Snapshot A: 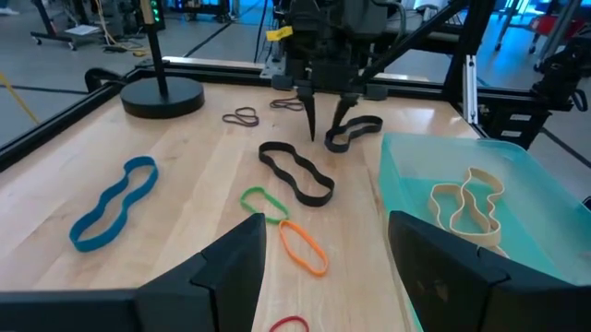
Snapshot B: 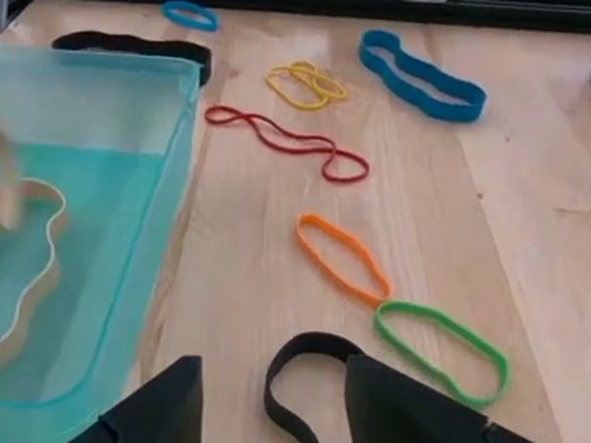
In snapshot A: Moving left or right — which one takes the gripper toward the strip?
left
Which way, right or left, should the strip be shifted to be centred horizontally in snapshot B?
left
